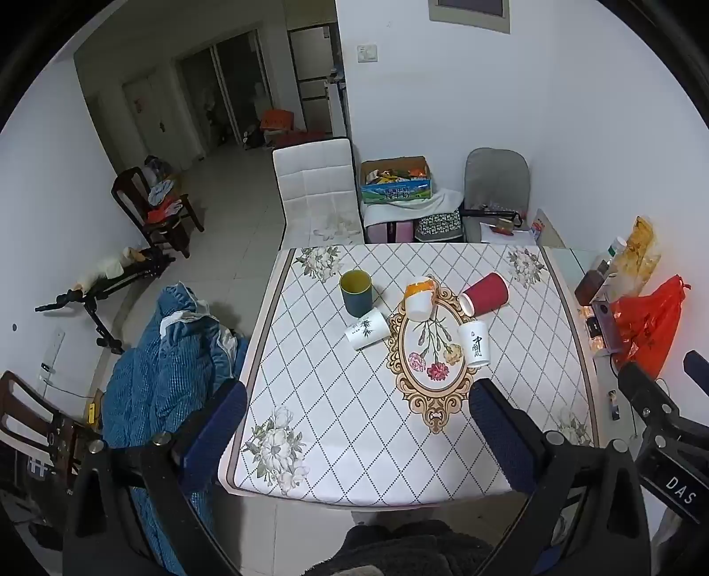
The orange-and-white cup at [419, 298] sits 23 inches from the camera.
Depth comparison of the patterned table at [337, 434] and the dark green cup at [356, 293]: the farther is the dark green cup.
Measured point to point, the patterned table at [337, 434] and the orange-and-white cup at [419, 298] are 13 inches apart.
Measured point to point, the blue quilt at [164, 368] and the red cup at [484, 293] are 43 inches apart.
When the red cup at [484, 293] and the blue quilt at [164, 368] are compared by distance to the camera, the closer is the red cup.
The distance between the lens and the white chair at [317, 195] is 51 inches.
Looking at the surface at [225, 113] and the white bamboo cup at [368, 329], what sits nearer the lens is the white bamboo cup at [368, 329].
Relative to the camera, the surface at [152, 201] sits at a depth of 66 inches.
